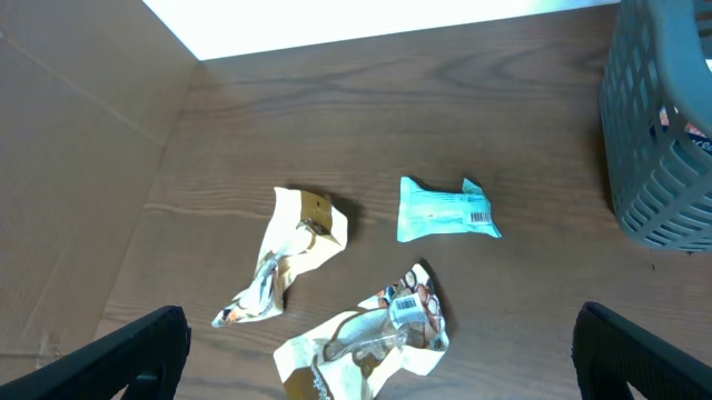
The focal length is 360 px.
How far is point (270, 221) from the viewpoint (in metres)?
0.557

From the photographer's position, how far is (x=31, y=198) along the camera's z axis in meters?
0.506

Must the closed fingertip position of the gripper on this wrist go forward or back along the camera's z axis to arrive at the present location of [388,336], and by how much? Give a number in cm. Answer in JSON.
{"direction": "forward", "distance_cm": 33.0}

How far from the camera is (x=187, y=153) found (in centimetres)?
68.4

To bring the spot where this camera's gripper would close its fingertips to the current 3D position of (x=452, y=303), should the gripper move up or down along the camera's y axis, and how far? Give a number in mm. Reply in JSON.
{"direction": "down", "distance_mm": 91}

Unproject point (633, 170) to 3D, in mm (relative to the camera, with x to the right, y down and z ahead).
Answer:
(248, -27, 323)

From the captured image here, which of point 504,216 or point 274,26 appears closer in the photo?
point 504,216

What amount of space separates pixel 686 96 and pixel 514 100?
1.139ft

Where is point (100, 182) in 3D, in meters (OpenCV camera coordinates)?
(-0.428, -0.029, 0.593)

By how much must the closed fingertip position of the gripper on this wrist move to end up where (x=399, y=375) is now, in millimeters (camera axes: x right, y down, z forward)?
(48, 167, 318)

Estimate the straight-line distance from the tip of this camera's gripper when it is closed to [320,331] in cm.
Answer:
40.1

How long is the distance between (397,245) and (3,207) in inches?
20.84

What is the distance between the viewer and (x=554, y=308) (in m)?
0.398

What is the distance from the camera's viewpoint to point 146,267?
0.608 metres

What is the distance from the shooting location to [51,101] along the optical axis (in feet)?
1.728

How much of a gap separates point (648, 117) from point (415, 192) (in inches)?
9.60

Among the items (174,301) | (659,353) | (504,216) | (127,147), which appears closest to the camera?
(659,353)

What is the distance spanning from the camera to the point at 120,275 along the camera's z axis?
0.620 m

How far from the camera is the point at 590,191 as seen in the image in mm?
432

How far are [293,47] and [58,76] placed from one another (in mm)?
381

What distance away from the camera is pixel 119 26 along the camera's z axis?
2.029ft

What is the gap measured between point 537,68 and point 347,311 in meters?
0.435

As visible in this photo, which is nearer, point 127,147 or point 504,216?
point 504,216

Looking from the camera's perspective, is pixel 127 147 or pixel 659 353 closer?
pixel 659 353

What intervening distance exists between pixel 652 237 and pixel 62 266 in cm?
76.6

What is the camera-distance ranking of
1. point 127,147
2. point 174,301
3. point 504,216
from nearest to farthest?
point 504,216
point 174,301
point 127,147

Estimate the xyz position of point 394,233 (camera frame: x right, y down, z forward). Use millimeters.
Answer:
(48, 45, 491)
